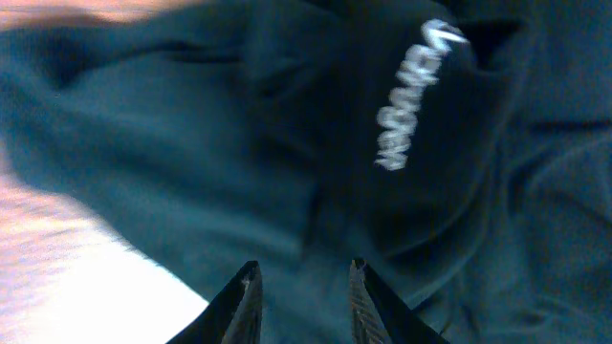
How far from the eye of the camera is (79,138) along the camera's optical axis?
0.143 m

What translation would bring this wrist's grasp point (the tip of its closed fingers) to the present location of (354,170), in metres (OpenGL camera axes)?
(0.026, 0.035, -0.062)

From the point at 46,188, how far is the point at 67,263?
0.122ft

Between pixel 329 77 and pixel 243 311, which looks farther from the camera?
pixel 329 77

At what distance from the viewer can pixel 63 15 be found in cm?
13.6

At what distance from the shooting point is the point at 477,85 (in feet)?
0.511

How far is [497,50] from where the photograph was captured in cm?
15.5

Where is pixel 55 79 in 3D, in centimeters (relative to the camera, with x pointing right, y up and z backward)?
(-11.1, 4.1, -13.8)

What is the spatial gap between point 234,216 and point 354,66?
9.4cm

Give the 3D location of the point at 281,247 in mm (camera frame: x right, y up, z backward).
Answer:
(-11, -39, -158)

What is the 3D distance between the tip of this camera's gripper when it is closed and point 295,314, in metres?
0.080

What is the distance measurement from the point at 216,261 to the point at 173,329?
0.138 feet

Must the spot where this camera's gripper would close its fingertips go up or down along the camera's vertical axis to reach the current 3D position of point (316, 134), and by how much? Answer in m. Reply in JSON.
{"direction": "up", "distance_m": 0.053}

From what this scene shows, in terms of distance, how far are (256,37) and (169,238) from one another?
10.5 centimetres

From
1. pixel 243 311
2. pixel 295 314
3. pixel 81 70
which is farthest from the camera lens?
pixel 295 314

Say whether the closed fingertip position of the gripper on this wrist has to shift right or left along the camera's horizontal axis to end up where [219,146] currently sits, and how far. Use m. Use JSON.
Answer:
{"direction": "left", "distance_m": 0.040}

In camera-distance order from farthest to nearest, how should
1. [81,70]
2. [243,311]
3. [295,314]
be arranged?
[295,314]
[81,70]
[243,311]

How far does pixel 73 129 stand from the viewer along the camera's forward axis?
0.469ft

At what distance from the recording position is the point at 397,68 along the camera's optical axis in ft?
0.491

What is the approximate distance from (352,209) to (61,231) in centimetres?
14.1

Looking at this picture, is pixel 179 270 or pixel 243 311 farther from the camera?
pixel 179 270

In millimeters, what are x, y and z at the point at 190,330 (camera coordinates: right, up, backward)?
(-21, -30, -58)

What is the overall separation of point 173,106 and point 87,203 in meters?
0.062

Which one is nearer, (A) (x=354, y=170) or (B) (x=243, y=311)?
(B) (x=243, y=311)

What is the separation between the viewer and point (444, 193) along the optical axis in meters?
0.162

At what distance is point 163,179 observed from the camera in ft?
0.490

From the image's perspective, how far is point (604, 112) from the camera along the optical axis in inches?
6.24
